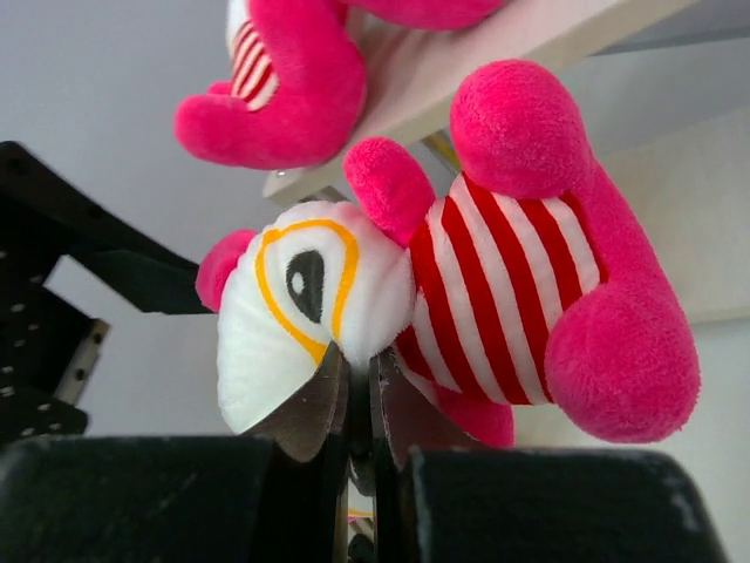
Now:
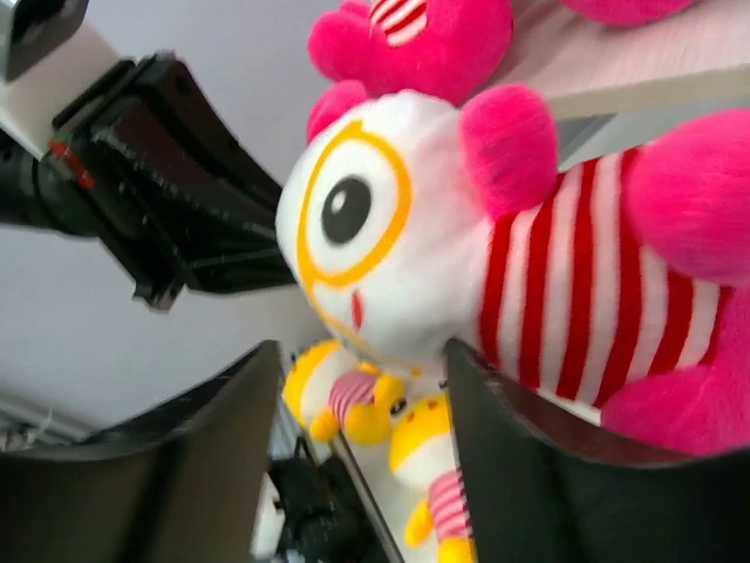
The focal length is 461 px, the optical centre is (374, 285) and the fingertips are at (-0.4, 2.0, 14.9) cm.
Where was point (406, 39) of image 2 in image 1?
[264, 100]
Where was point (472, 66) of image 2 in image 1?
[337, 106]
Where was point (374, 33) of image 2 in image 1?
[234, 105]
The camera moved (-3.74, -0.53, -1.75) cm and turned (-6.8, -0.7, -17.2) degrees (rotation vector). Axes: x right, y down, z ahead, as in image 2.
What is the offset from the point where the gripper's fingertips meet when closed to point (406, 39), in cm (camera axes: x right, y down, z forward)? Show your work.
Same point in image 1: (264, 100)
Lens distortion: small
With the camera's turn undone = (264, 100) rotated by (6.8, 0.7, 17.2) degrees = (335, 9)
Parallax in x = 335 − 406 = -71 px
Pixels from centre = 335 − 374 = -39 px
Depth = (focal length × move right − pixels from centre × move ahead) / parallax = (461 × (-3.74) − (-39) × (-1.75)) / (-71) = (-1724.14 − 68.25) / (-71) = -1792.39 / (-71) = 25.2 cm
Right of the camera ≈ 1.7 cm
Down from the camera ≈ -13.6 cm
Offset = (right, down, depth) − fingertips = (1.7, -13.6, 25.2) − (-0.4, 2.0, 14.9) = (2.1, -15.6, 10.3) cm
Would the fingertips close on that exact spot? no
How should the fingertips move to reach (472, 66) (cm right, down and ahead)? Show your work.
Same point in image 1: (337, 106)
Lens distortion: small
With the camera's turn undone = (337, 106) rotated by (6.8, 0.7, 17.2) degrees = (407, 38)
Parallax in x = 407 − 472 = -65 px
Pixels from centre = 407 − 374 = 33 px
Depth = (focal length × move right − pixels from centre × move ahead) / parallax = (461 × (-3.74) − 33 × (-1.75)) / (-65) = (-1724.14 − (-57.75)) / (-65) = -1666.39 / (-65) = 25.6 cm
Right of the camera = (x − centre x) × depth / focal length = (472 − 374) × 25.6 / 461 = 5.4 cm
Down from the camera = (y − centre y) × depth / focal length = (66 − 285) × 25.6 / 461 = -12.2 cm
Offset = (right, down, depth) − fingertips = (5.4, -12.2, 25.6) − (-0.4, 2.0, 14.9) = (5.8, -14.2, 10.7) cm
Would the fingertips close on that exact spot? no
